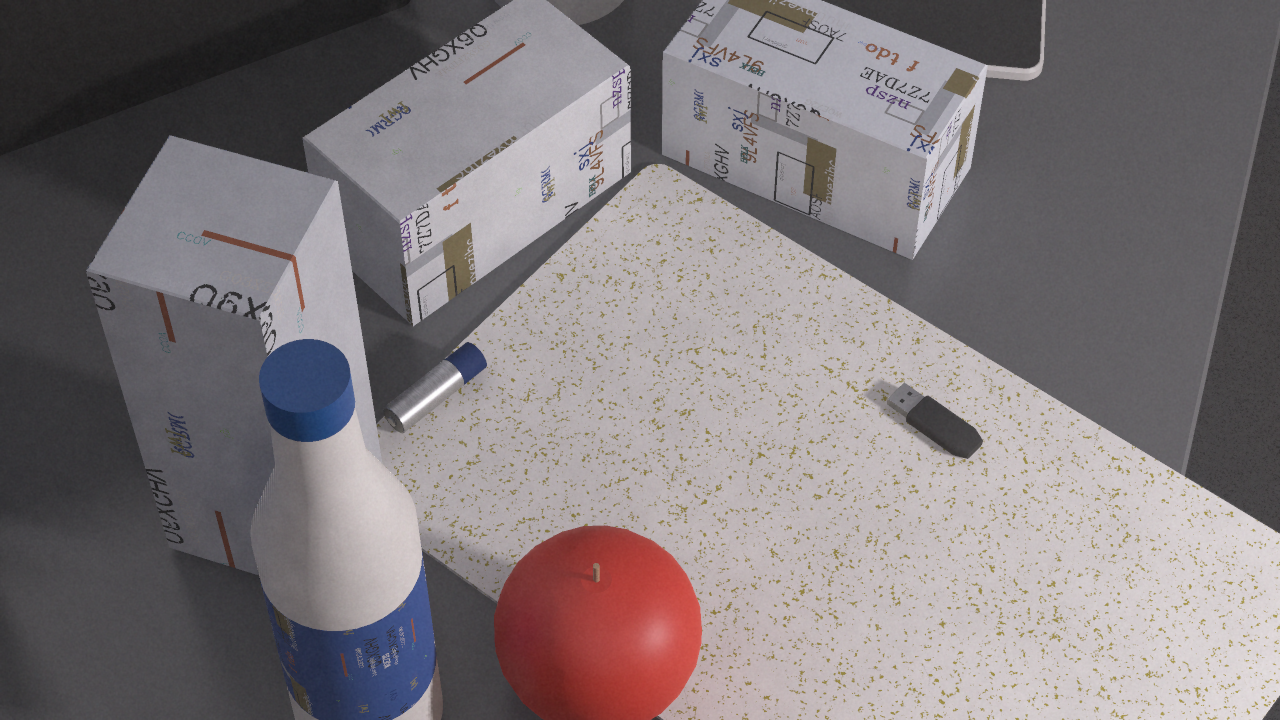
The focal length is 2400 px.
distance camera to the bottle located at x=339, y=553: 0.837 meters
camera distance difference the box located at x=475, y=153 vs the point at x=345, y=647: 0.178 meters
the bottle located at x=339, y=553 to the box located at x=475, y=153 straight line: 0.270 meters
